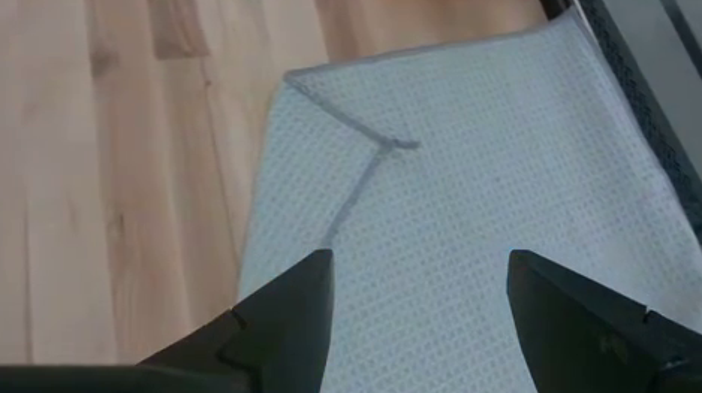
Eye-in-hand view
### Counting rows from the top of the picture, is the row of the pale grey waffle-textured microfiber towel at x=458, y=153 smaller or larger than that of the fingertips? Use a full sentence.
The row number is smaller for the pale grey waffle-textured microfiber towel at x=458, y=153.

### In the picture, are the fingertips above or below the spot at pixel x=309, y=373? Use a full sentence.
In the picture, the fingertips are above the spot at pixel x=309, y=373.

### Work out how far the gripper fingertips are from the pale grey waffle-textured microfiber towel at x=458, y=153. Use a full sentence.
Right now, the pale grey waffle-textured microfiber towel is 29.2 cm from the gripper tips.

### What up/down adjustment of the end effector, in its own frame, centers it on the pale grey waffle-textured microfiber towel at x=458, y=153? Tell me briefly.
You'd move 5.9 cm down.

